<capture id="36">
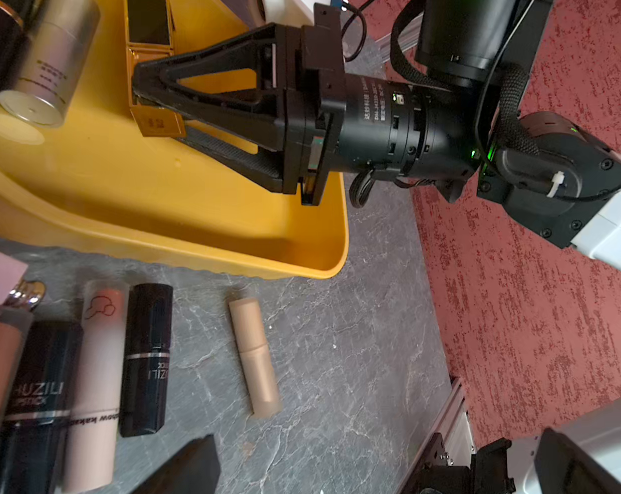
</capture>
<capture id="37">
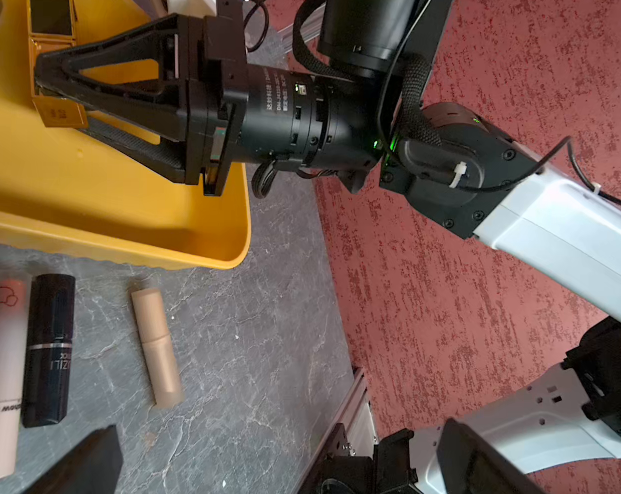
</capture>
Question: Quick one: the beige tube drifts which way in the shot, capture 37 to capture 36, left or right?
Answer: right

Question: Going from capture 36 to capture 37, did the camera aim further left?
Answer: no

